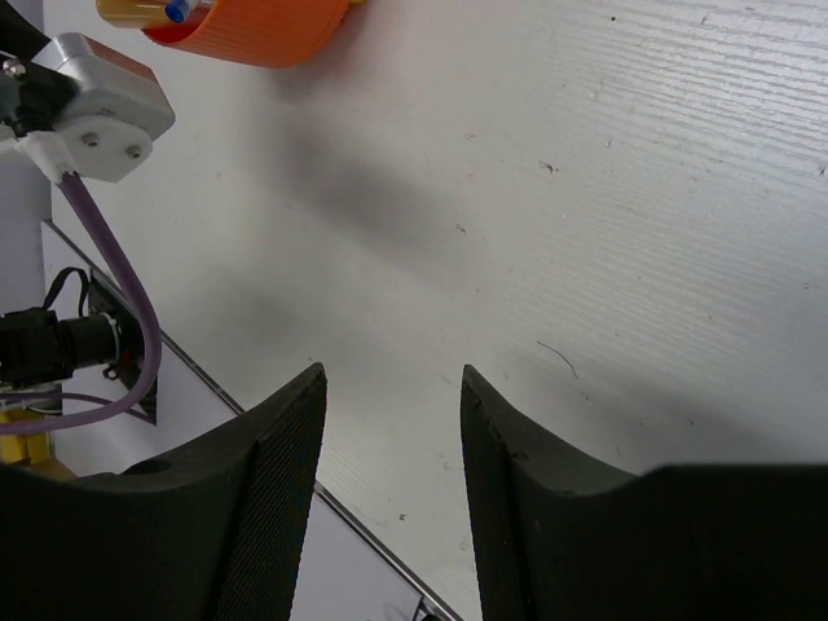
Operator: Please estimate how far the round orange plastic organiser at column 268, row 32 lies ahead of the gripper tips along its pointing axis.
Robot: 8.8 inches along the approach axis.
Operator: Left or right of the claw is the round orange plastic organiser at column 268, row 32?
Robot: My answer: left.
